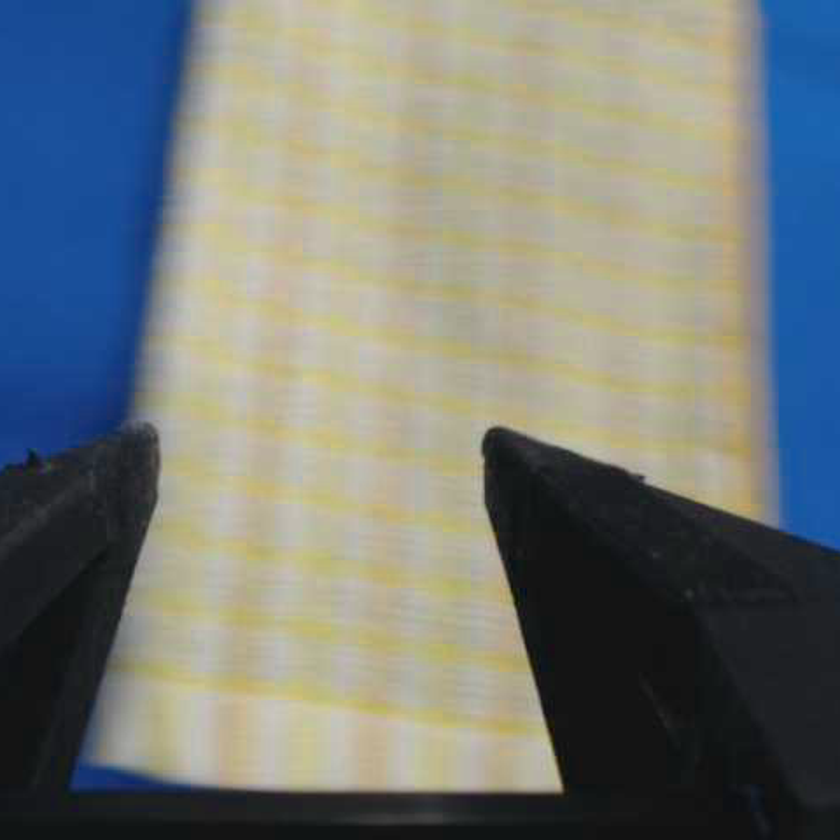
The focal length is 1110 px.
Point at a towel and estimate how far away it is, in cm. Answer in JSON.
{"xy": [452, 350], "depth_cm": 24.6}
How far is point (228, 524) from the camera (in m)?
0.229
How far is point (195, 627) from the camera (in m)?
0.222
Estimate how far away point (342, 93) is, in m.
0.251
